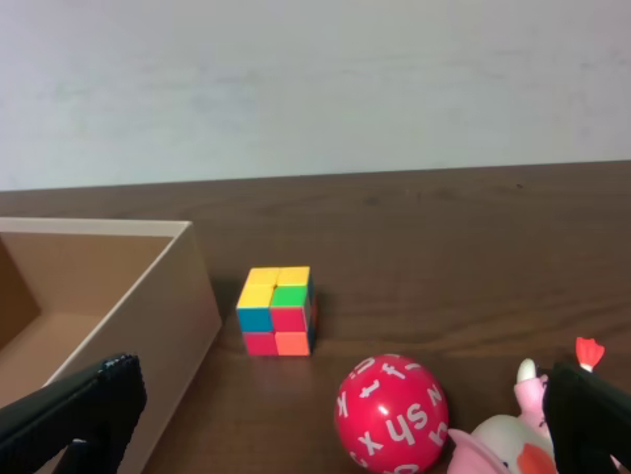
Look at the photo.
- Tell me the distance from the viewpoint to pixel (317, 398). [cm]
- 29.7 cm
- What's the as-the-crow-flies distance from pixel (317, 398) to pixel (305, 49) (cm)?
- 42.0 cm
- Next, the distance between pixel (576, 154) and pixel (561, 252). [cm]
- 23.8 cm
